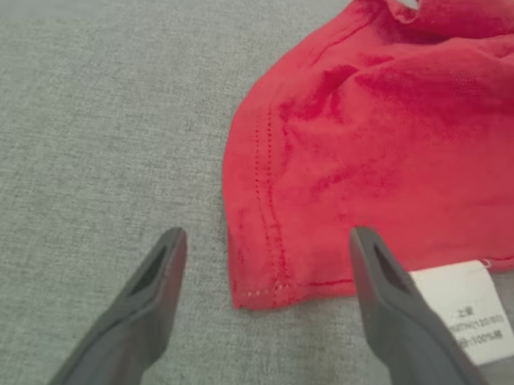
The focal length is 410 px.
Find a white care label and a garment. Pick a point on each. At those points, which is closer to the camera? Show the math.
White care label: pixel (457, 289), depth ~ 13.7 cm
Garment: pixel (486, 129), depth ~ 18.4 cm
Compare the depths: 13.7 < 18.4
Closer to the camera: white care label
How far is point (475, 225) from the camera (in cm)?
16.0
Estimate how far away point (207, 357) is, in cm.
12.1
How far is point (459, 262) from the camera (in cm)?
14.7
